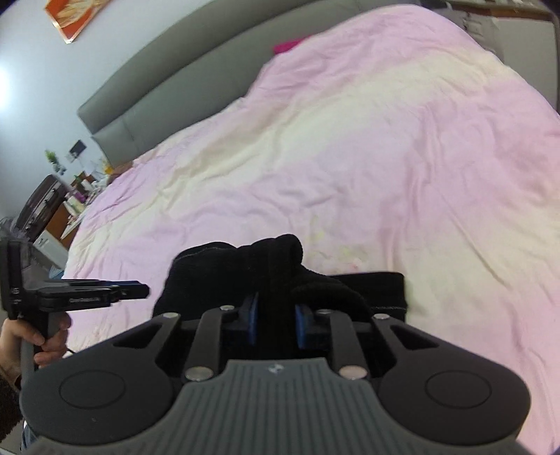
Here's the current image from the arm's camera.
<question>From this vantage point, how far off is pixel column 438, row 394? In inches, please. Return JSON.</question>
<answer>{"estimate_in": 1.7}</answer>
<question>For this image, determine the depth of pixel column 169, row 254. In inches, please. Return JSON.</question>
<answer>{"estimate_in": 20.2}</answer>
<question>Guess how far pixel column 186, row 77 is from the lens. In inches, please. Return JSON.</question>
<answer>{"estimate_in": 38.5}</answer>
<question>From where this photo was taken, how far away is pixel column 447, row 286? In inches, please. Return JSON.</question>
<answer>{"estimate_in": 9.3}</answer>
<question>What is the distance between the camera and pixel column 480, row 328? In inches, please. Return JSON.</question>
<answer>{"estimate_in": 7.5}</answer>
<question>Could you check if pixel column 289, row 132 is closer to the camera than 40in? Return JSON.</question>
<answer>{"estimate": true}</answer>
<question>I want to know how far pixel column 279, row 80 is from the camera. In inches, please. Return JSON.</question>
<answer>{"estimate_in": 24.2}</answer>
